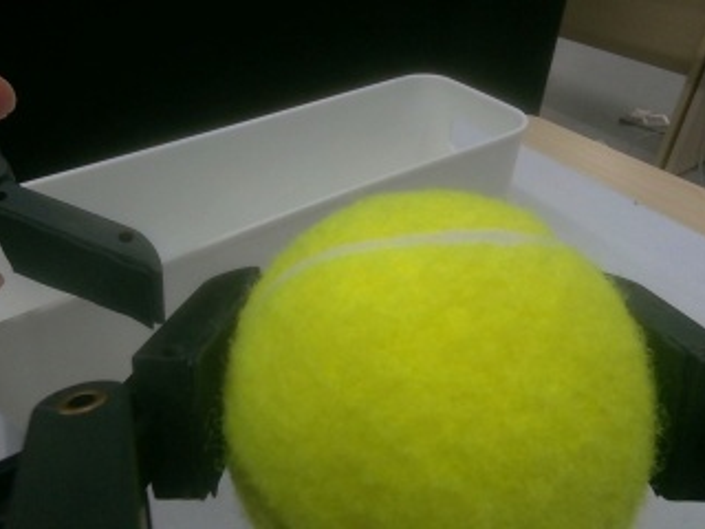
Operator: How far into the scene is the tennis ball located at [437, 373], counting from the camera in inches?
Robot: As far as I can tell, the tennis ball located at [437, 373] is 1.8 inches from the camera.
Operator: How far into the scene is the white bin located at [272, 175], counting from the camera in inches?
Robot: As far as I can tell, the white bin located at [272, 175] is 11.2 inches from the camera.
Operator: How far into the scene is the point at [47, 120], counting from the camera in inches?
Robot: As far as I can tell, the point at [47, 120] is 34.2 inches from the camera.
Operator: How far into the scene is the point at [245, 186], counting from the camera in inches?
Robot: As far as I can tell, the point at [245, 186] is 11.0 inches from the camera.
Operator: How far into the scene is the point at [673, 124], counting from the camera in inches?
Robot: As far as I can tell, the point at [673, 124] is 57.1 inches from the camera.
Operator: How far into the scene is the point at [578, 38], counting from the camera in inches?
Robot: As far as I can tell, the point at [578, 38] is 64.0 inches from the camera.
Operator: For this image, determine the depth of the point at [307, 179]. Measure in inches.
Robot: From where the picture was taken, the point at [307, 179] is about 11.7 inches away.
